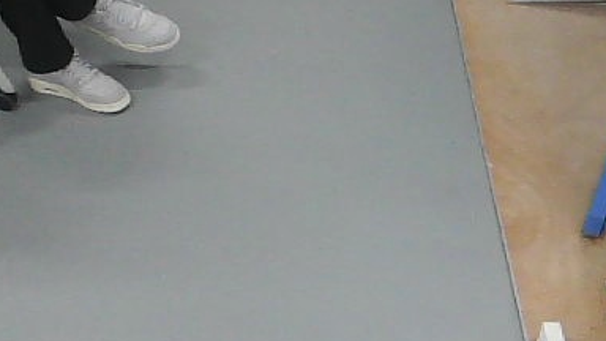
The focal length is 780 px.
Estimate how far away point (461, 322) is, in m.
1.549
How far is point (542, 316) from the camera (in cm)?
153.2
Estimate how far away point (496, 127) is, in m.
1.904
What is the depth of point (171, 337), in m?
1.530
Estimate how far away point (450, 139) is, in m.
1.912
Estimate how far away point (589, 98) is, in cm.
197.4
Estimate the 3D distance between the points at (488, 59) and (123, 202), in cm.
102.4
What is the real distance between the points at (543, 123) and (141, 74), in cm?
105.9
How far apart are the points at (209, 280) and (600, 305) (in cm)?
80.1
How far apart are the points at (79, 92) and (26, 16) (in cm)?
24.2
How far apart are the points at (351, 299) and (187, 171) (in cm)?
54.7
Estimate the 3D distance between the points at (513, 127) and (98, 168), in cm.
101.4
